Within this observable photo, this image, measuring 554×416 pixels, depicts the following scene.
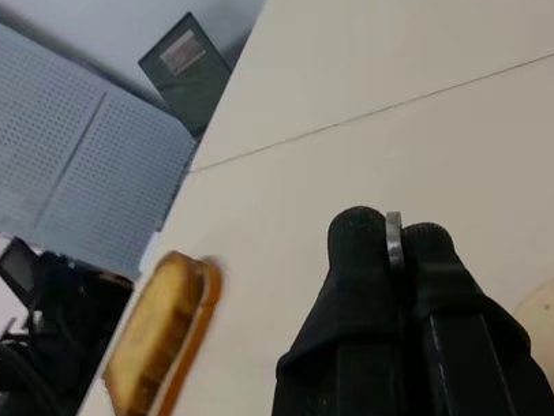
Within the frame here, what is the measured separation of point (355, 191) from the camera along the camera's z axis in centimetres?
34.9

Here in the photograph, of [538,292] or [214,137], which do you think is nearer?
[538,292]

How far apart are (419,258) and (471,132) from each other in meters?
0.219

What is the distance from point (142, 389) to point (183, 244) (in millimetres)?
191

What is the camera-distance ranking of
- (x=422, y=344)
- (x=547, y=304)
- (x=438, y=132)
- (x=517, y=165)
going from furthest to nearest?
(x=438, y=132)
(x=517, y=165)
(x=547, y=304)
(x=422, y=344)

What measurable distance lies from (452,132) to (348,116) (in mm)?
123

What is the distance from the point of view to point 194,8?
1067 millimetres

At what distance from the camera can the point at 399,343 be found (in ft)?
0.212

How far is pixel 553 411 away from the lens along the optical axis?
58 mm

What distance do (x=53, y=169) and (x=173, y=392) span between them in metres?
1.160

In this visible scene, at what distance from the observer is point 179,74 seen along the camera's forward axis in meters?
1.133

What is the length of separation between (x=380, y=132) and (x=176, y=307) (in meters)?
0.213

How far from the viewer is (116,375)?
0.450 m

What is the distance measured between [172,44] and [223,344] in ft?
2.650

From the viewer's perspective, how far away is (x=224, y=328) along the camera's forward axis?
0.415m

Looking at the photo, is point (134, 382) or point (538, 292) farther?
point (134, 382)

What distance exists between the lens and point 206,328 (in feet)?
1.440

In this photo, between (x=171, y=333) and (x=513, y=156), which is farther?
(x=171, y=333)

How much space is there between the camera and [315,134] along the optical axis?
439 mm

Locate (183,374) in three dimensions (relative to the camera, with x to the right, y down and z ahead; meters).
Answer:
(-0.072, 0.130, 0.426)

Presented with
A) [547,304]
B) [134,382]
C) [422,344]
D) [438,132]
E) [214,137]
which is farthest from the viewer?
[214,137]

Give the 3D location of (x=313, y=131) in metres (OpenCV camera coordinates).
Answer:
(0.030, -0.063, 0.445)

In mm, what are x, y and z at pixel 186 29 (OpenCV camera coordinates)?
(-164, -326, 1002)
